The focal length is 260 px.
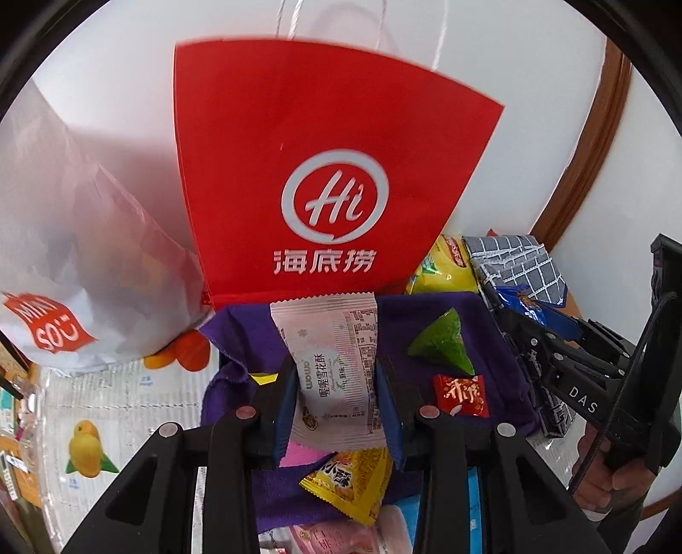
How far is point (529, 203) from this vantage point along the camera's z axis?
0.431 meters

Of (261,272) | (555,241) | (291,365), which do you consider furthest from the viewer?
(555,241)

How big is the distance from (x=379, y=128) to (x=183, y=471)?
19.9cm

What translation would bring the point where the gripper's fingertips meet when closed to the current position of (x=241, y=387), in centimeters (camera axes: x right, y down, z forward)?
(-8.5, 4.8, 8.6)

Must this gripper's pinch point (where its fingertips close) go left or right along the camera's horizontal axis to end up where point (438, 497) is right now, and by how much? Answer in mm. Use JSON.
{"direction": "right", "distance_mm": 23}

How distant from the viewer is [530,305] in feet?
0.546

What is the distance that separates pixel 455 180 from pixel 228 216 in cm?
18.3

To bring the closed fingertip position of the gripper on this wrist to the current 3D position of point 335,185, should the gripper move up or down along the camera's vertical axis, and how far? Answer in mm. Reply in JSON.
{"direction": "up", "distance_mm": 115}

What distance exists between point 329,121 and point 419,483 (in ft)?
0.932

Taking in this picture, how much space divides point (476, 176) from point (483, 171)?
1.8 cm

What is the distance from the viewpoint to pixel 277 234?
0.201 meters

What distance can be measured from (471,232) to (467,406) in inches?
13.48

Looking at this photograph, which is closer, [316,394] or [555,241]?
[316,394]

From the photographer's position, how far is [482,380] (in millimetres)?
271

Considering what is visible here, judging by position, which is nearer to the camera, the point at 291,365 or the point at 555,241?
the point at 291,365

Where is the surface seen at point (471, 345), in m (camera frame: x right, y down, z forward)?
(0.178, 0.065, 0.308)

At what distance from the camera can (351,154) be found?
159 millimetres

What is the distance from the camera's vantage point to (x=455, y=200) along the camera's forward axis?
8.16 inches

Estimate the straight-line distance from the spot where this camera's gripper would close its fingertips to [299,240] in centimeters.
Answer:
11.9

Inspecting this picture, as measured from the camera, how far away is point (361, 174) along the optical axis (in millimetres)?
175

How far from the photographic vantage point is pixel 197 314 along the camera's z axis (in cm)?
26.2

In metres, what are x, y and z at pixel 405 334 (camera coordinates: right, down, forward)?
(0.083, 0.046, 0.304)

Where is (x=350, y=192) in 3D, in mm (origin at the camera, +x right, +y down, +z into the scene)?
(11, -77, 186)

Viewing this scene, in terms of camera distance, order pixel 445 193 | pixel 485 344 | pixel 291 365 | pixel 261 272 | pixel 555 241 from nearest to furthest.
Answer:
pixel 291 365 → pixel 445 193 → pixel 261 272 → pixel 485 344 → pixel 555 241

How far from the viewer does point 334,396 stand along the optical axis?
108mm

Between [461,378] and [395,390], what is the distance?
23.7 cm
